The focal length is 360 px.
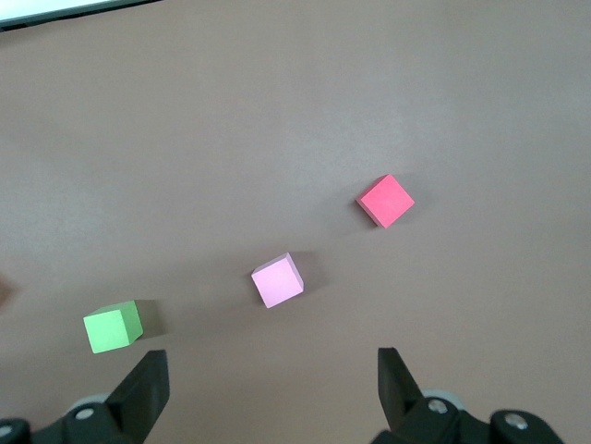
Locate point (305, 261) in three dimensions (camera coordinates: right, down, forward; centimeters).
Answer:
(1.2, 6.4, 61.0)

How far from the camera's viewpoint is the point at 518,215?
0.595 metres

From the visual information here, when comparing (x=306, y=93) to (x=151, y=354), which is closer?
(x=151, y=354)

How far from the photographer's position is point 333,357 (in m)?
0.621

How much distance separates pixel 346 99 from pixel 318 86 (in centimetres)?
5.1

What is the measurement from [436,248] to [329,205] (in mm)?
195

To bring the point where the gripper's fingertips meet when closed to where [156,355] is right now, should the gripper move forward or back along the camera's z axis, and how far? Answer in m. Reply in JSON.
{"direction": "back", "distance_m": 0.024}

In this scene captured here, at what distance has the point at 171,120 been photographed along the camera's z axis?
59.3cm

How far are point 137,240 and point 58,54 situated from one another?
33.2 cm

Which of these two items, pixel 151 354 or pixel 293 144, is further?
pixel 293 144

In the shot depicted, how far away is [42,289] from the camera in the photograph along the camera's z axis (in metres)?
0.620

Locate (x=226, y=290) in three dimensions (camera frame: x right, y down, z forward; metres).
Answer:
(-0.123, 0.116, 0.616)

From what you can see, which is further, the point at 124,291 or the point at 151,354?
the point at 124,291

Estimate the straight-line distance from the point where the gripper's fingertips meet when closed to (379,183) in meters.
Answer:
0.412

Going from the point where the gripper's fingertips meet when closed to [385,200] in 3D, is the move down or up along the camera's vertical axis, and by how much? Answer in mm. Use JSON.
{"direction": "up", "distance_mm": 94}

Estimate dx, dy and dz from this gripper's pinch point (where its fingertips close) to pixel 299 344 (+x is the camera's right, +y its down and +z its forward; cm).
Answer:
(1.4, 15.1, 45.7)

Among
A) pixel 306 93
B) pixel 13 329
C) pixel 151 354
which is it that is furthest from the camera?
pixel 13 329

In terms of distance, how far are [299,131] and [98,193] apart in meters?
0.358

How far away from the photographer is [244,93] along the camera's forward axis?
58.7cm

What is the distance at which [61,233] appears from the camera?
61.2cm

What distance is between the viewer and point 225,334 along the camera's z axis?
62.3cm

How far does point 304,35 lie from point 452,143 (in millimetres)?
300

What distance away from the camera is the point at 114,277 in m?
0.616

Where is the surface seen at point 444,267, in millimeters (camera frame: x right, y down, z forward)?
(250, 75, 606)

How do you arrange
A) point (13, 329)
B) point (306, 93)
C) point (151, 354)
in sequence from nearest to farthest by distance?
point (151, 354)
point (306, 93)
point (13, 329)

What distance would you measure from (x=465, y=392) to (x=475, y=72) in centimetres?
54.4

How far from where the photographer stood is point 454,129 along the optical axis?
0.587 meters
